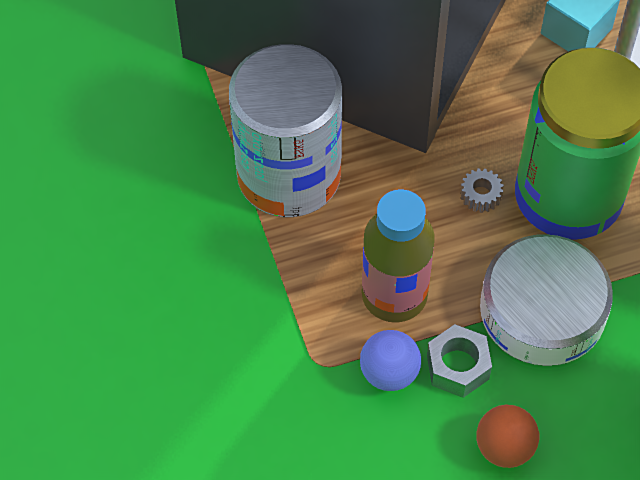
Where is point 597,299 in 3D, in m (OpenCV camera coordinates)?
(0.182, 0.039, 1.005)

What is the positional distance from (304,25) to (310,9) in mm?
21

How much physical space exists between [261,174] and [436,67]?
0.449ft

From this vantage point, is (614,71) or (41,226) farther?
(41,226)

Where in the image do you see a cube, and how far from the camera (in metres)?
[578, 22], 1.112 metres

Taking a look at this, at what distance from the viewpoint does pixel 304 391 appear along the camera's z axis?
1.014 metres

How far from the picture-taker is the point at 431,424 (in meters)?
1.002

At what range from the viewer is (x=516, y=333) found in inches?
39.17

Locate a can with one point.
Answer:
(287, 129)

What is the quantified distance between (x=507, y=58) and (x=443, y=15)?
181 mm

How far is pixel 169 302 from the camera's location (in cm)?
104.7

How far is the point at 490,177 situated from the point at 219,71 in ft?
0.718

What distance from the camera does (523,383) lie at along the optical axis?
1015 mm

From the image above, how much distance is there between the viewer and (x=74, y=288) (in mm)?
1052

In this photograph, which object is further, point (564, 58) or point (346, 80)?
point (346, 80)

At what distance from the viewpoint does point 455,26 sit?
113.8cm

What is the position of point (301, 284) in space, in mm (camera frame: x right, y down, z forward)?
(-13, 30, 1051)

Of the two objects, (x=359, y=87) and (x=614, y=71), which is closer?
(x=614, y=71)

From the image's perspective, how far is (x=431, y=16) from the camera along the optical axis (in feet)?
3.176
